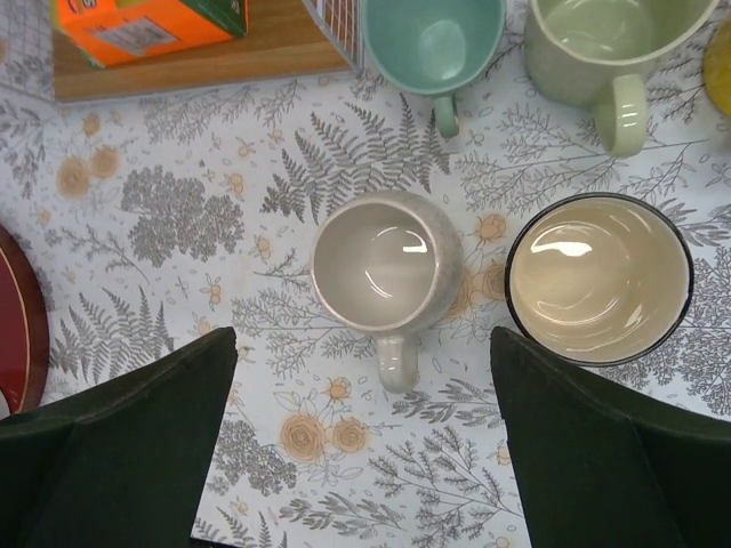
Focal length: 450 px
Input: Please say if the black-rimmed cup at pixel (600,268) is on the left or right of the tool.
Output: Right, judging by the image.
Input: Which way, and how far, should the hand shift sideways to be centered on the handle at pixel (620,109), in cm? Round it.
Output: Estimate: 13 cm right.
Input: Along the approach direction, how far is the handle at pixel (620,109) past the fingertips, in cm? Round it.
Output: Still 13 cm.
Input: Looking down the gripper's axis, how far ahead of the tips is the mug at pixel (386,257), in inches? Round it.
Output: Roughly 6 in ahead of the tips.
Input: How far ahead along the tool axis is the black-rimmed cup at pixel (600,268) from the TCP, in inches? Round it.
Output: Something like 5 in.
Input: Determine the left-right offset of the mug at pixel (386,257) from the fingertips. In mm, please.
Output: Probably 16 mm right.
